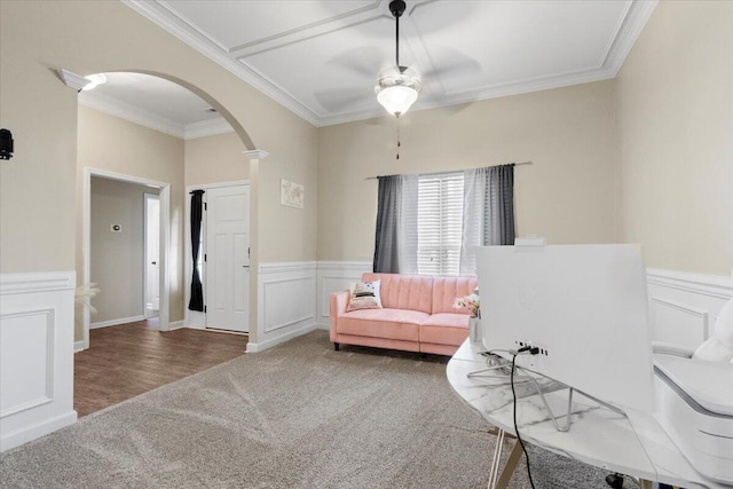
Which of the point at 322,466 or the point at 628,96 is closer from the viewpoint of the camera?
the point at 322,466

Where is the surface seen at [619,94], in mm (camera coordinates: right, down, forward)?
(2607, -1549, 3641)

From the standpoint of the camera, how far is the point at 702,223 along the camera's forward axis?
2.04 m

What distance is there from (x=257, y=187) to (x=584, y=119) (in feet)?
12.3

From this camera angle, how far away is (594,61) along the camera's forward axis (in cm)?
362

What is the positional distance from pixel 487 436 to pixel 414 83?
282cm

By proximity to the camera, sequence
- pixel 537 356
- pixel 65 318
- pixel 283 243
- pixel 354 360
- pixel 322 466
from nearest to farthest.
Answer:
pixel 537 356
pixel 322 466
pixel 65 318
pixel 354 360
pixel 283 243

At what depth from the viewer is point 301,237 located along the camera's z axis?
4.89 m

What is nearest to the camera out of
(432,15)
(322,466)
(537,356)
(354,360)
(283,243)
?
(537,356)

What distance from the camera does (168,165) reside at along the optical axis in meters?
5.23

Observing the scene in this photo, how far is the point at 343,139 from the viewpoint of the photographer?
5.07 metres

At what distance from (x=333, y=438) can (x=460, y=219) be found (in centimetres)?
304

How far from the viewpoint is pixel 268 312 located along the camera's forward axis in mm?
4207

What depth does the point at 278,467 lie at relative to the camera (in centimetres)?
187

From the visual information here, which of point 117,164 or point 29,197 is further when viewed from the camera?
point 117,164

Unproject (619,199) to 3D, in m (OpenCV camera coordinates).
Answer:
(2.65, -0.47, 3.70)

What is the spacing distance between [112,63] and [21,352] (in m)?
2.04

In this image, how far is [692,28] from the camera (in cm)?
211

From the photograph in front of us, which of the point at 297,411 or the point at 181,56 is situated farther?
the point at 181,56

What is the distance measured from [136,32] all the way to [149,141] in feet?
8.42

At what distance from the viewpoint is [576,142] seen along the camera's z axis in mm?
3932

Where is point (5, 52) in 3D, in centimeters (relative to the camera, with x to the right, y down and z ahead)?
(-208, -111, 203)

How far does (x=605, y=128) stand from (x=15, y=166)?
198 inches
